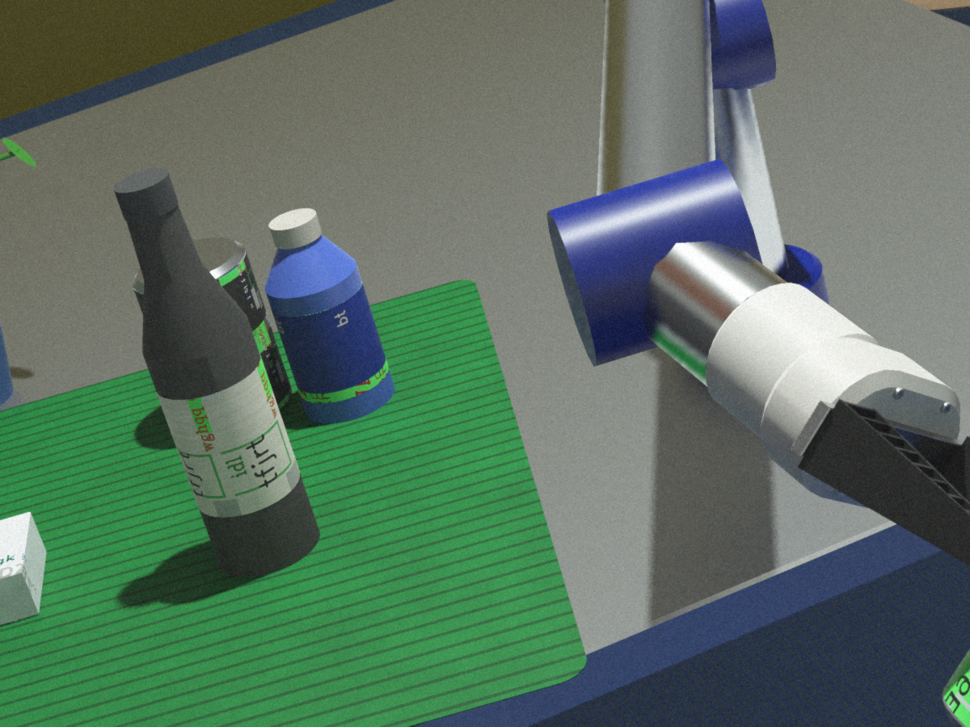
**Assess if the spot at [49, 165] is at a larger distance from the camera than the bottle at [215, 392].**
yes

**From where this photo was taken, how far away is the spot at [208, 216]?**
1.76 metres

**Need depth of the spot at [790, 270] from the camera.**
1.31 metres

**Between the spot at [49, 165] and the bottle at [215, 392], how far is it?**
0.88 metres

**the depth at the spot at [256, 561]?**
1.21 metres

